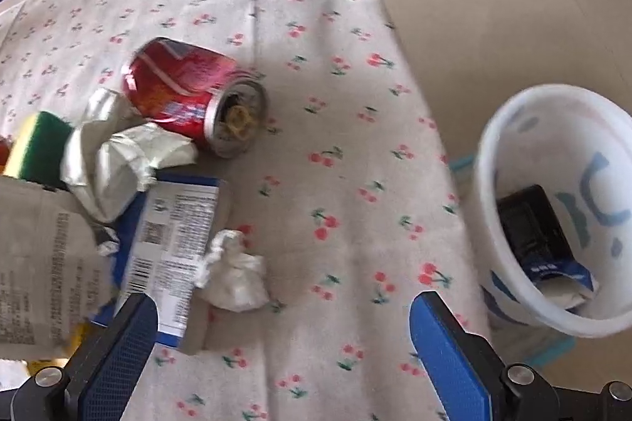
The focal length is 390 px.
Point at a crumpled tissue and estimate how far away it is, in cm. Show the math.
Pixel: (236, 272)
Endpoints: (223, 229), (234, 311)
Size in the image = √((234 - 223)² + (311 - 229)²) = 83 px
Physical size ≈ 4.1 cm
Depth = focal length × physical size / size in the image = 390 × 4.1 / 83 = 19.3 cm
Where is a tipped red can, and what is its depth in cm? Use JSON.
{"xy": [189, 94], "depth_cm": 21.2}
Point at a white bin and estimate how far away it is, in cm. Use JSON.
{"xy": [577, 207], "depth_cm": 31.7}
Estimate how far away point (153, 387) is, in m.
0.182
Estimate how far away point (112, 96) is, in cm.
20.5
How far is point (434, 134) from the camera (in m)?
0.226
